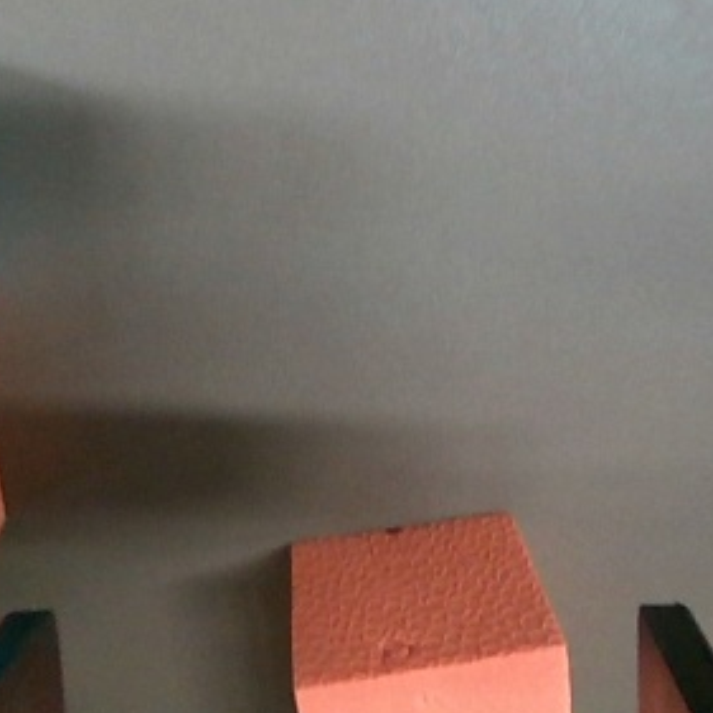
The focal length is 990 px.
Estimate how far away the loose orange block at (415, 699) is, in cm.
21.3
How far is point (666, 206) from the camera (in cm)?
25.0
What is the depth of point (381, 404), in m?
0.253
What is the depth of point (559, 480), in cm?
26.4
